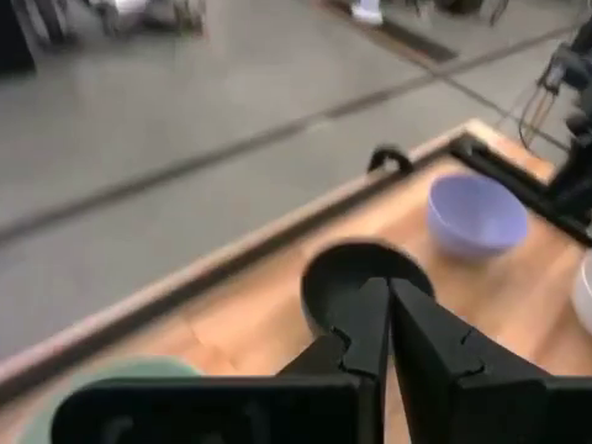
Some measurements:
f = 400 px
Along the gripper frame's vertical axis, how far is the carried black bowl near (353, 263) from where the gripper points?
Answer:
151mm down.
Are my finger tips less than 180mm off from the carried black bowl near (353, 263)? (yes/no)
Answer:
No.
